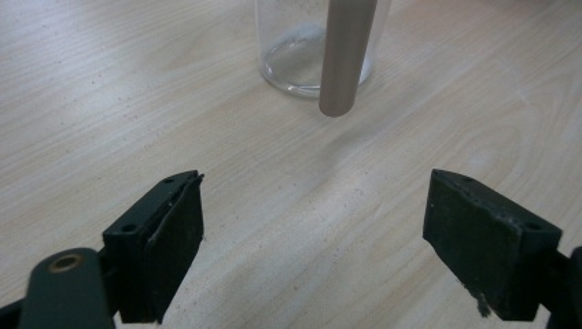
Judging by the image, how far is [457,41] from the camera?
0.217 metres

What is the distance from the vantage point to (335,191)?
14.9 centimetres

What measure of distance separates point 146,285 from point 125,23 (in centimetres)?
23.3

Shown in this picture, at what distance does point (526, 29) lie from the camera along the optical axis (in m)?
0.226

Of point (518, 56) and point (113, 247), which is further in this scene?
point (518, 56)

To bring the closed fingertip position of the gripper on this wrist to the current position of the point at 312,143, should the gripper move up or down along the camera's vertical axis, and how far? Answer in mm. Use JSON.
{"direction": "up", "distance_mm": 19}

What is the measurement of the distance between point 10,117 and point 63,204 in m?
0.077

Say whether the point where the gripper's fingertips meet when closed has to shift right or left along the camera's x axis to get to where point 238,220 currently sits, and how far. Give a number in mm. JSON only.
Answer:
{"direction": "left", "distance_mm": 35}

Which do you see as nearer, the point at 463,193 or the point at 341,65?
the point at 463,193

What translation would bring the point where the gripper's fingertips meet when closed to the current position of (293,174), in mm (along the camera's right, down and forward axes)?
(-9, -2, 41)

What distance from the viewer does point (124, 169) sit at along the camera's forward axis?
0.508ft

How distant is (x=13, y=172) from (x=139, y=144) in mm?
62

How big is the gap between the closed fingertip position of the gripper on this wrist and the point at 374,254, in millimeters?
46

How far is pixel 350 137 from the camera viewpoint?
0.551ft

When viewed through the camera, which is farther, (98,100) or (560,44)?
(560,44)

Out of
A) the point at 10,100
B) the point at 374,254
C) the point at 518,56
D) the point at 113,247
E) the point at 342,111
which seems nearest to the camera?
the point at 113,247

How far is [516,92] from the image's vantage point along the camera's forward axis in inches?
7.41

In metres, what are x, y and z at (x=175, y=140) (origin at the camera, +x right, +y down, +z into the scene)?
(-0.065, -0.014, 0.166)

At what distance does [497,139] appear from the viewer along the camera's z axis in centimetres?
16.8

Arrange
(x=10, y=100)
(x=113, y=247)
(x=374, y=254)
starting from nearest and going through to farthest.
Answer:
(x=113, y=247) < (x=374, y=254) < (x=10, y=100)

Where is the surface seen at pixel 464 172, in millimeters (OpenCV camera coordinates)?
(91, 4, 156)

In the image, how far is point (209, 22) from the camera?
0.229 m

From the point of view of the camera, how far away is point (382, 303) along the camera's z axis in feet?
0.397

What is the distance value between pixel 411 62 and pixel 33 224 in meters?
0.234

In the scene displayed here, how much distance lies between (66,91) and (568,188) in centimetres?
29.1

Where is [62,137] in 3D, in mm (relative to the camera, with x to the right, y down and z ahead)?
(-128, -15, 166)

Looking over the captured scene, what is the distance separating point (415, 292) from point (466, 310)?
2.0 centimetres
